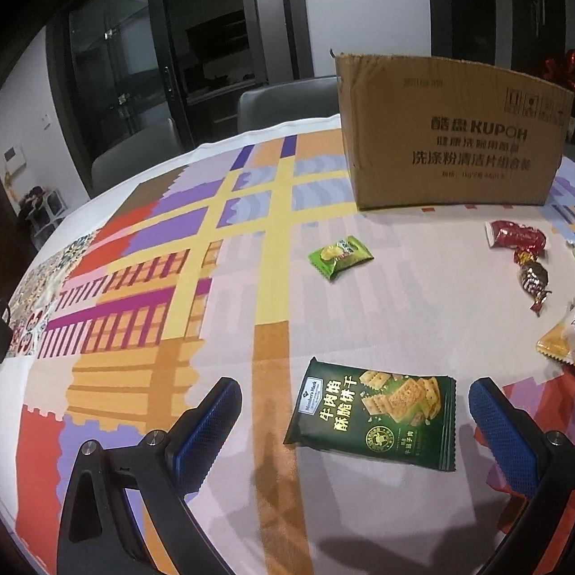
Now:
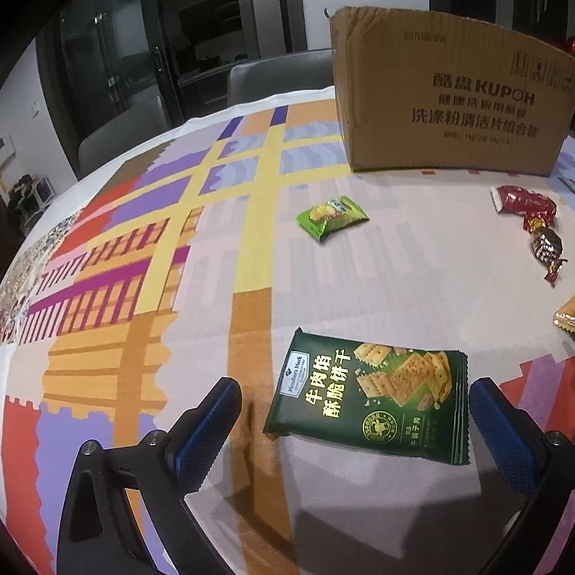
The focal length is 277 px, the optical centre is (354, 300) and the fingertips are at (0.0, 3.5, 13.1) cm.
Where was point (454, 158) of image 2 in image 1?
[452, 194]
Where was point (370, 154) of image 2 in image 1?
[374, 194]
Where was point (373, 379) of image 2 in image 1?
[375, 400]
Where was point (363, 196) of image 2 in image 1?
[369, 235]
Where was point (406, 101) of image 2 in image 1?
[407, 144]
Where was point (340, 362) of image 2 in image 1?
[348, 386]
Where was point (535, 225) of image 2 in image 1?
[524, 259]
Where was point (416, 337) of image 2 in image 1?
[411, 365]
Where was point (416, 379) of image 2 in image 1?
[410, 400]
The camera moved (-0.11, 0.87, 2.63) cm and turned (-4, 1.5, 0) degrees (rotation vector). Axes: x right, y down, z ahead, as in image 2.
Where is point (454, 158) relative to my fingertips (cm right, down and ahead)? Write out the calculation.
In image 1: (452, 194)
Lens distortion: too large to triangulate
Depth by eye ≈ 22.2 cm
Right of the camera ≈ 9.4 cm
Down from the camera ≈ -13.4 cm
Offset = (right, down, depth) - fingertips = (9.4, -13.4, 22.2) - (0.0, 3.5, 13.1) = (9.4, -16.9, 9.1) cm
If I closed now, would that point be between the fingertips? no
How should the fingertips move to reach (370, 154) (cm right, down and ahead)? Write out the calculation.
In image 1: (374, 194)
Lens distortion: too large to triangulate
Depth by eye ≈ 21.5 cm
Right of the camera ≈ 1.4 cm
Down from the camera ≈ -12.7 cm
Offset = (right, down, depth) - fingertips = (1.4, -12.7, 21.5) - (0.0, 3.5, 13.1) = (1.4, -16.2, 8.4) cm
If I closed now, would that point be between the fingertips? no
